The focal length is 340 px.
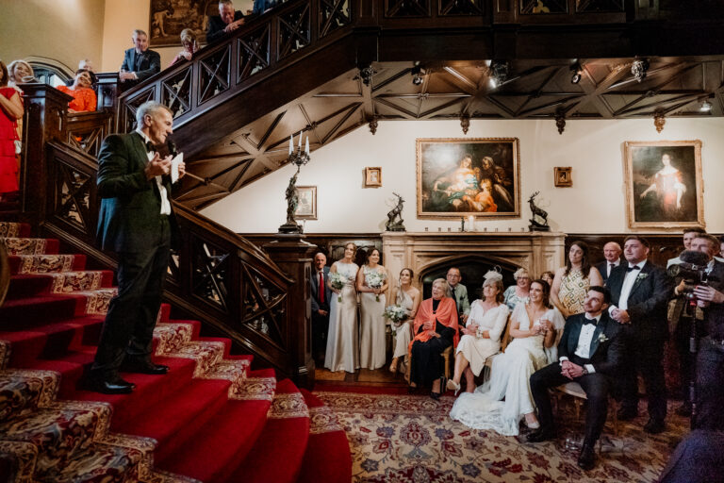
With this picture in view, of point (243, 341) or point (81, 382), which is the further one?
point (243, 341)

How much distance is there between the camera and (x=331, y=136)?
6793 millimetres

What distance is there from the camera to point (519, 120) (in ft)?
22.5

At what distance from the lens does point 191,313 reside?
10.6 ft

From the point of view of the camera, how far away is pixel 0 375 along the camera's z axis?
1650 mm

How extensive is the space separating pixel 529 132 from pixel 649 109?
2.07 meters

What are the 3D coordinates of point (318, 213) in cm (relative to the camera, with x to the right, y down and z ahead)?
(-89, -56, 690)

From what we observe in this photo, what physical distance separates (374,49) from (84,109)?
3793 mm

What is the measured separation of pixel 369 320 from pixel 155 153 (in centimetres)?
356

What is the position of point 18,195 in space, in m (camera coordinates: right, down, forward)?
(-3.31, -0.44, 3.28)

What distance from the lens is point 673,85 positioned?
17.9ft

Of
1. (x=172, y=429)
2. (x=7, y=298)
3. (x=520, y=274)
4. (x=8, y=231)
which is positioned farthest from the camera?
(x=520, y=274)

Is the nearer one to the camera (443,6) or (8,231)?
(8,231)

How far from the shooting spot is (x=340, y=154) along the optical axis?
6.96 meters

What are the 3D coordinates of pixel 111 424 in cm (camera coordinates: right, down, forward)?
(-128, 93, 175)

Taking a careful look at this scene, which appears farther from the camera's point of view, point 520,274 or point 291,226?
point 520,274

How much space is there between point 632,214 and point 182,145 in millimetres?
7856

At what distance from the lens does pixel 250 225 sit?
703cm

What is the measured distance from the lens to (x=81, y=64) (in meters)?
4.57

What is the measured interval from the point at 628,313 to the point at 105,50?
1041cm

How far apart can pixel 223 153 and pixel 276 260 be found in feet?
8.58

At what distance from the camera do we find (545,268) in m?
6.29

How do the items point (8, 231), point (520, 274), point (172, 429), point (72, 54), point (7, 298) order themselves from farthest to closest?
point (72, 54)
point (520, 274)
point (8, 231)
point (7, 298)
point (172, 429)
